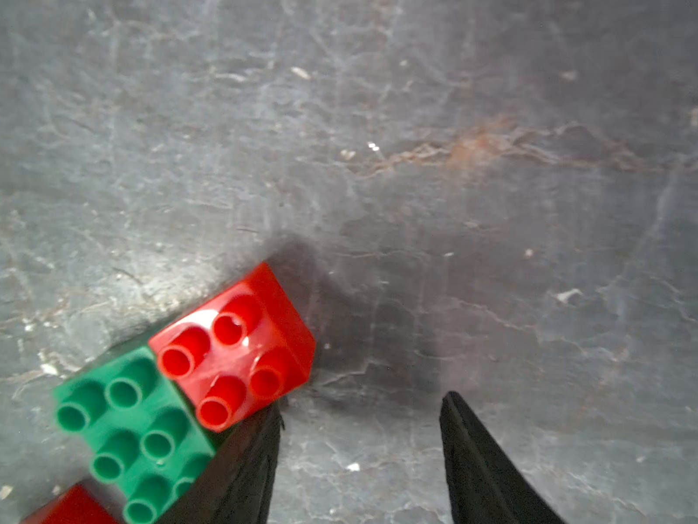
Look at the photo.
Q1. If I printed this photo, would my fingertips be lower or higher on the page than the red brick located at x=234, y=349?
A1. lower

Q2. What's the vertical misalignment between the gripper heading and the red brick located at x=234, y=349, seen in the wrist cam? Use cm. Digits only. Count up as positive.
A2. 3.2

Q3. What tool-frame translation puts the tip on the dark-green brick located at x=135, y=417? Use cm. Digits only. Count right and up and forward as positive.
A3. [-6.3, 1.3, -0.9]

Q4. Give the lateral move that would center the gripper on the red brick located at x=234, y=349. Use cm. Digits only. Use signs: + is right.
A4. -3.3

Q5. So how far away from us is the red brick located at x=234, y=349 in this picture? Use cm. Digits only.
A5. 7.8

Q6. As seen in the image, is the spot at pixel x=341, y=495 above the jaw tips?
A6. no

